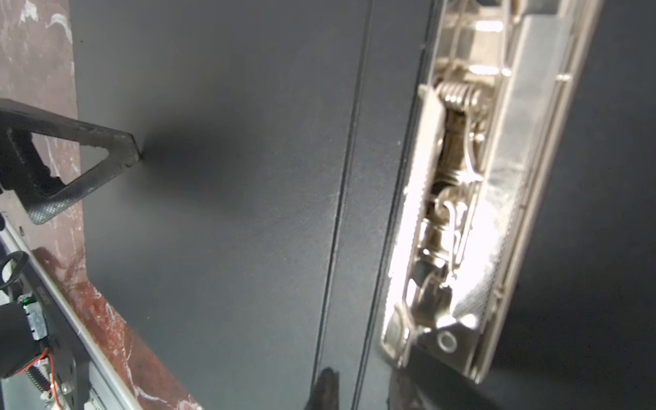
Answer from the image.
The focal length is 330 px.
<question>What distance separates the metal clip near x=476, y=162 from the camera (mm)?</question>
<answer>77 millimetres from the camera.</answer>
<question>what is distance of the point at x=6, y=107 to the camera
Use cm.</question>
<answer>About 18.9 centimetres.</answer>
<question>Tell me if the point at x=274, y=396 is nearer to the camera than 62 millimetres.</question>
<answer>No.</answer>
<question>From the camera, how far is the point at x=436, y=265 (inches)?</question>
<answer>3.5 inches from the camera.</answer>
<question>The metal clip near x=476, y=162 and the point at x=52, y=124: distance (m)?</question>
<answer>approx 0.212 metres</answer>
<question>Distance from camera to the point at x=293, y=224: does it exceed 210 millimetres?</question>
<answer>No.</answer>
